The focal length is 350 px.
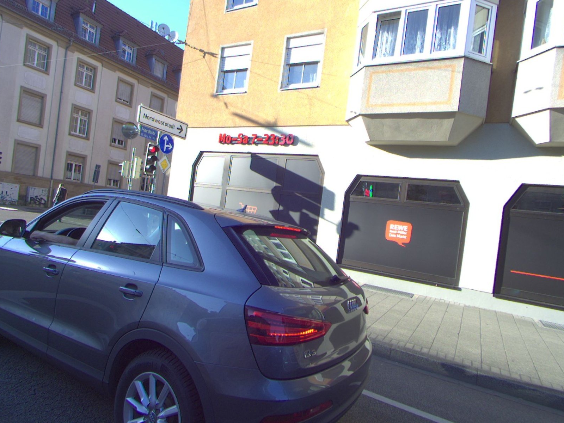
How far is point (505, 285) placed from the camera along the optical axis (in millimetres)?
7847

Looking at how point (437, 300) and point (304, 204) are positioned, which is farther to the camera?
point (304, 204)

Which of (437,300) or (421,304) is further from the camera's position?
(437,300)

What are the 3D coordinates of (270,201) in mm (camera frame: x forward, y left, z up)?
(10664, 348, 302)

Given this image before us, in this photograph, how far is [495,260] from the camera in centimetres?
794

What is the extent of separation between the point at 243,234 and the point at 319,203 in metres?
7.94

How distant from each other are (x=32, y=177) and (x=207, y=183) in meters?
18.3

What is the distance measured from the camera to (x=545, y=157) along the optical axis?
7.66 meters

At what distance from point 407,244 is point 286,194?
3650mm

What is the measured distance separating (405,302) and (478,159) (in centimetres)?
360

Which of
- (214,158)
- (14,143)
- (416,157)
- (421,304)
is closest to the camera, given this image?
(421,304)

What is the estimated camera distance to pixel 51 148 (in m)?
24.0

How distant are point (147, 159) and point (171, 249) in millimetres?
30139

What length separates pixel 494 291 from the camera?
7.93 m

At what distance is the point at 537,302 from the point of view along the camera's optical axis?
747 centimetres

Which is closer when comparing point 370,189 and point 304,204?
point 304,204

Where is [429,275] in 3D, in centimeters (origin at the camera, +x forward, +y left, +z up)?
(855, -358, -150)

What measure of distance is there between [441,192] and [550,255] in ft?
8.60

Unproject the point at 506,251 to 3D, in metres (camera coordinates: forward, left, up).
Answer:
(7.91, -4.97, -0.85)

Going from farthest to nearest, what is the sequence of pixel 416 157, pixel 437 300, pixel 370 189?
pixel 370 189 > pixel 416 157 > pixel 437 300

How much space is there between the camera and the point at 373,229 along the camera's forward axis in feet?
30.3

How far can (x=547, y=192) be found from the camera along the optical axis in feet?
25.0

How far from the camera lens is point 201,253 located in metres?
3.34
